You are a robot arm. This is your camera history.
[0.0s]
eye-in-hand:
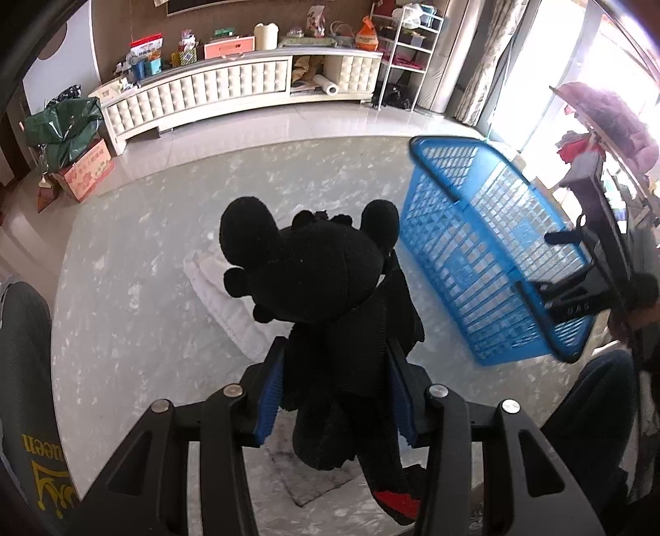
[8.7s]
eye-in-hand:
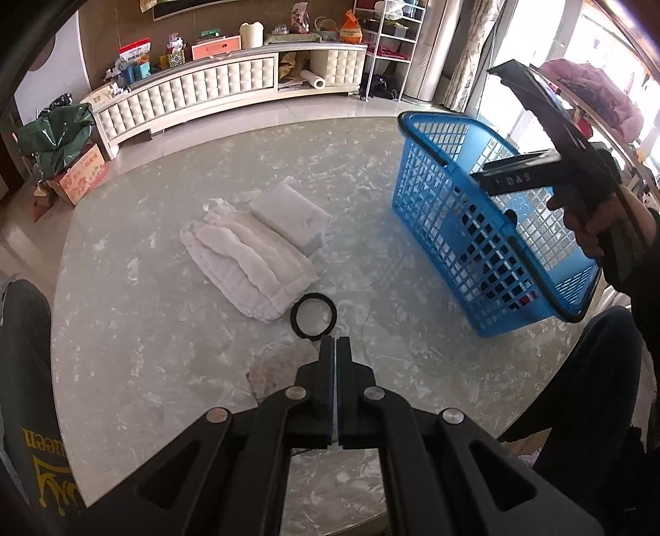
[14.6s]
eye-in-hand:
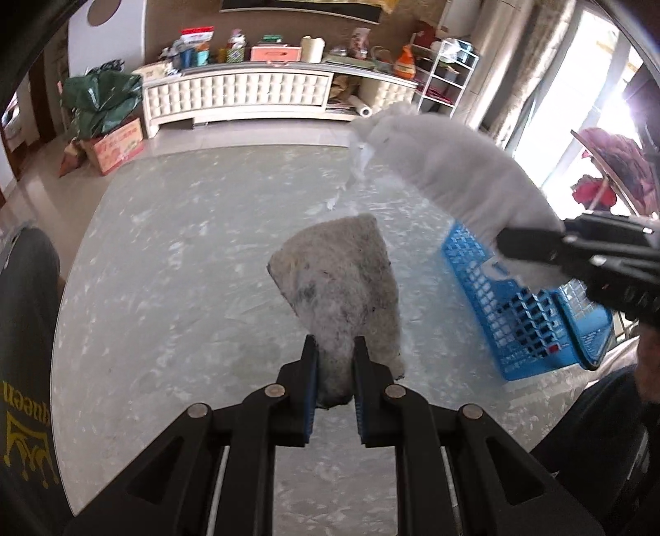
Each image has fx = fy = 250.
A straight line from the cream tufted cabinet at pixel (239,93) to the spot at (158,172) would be 120.8 cm long.
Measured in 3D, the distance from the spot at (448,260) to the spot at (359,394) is 31.0 cm.
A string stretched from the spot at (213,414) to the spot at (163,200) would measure 35.0 cm.
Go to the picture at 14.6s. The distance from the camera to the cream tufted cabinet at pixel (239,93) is 111.0 cm.
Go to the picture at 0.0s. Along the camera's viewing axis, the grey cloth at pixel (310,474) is 18.3 cm out.
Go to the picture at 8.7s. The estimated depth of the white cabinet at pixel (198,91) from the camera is 100.4 cm.
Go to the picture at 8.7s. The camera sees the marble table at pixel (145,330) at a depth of 21.9 cm.
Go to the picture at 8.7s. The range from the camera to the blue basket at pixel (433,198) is 24.3 cm.
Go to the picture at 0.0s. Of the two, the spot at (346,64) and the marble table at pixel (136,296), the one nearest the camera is the marble table at pixel (136,296).
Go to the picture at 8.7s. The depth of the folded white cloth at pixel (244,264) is 24.5 cm.
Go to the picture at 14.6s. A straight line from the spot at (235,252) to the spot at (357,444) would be 24.0 cm long.
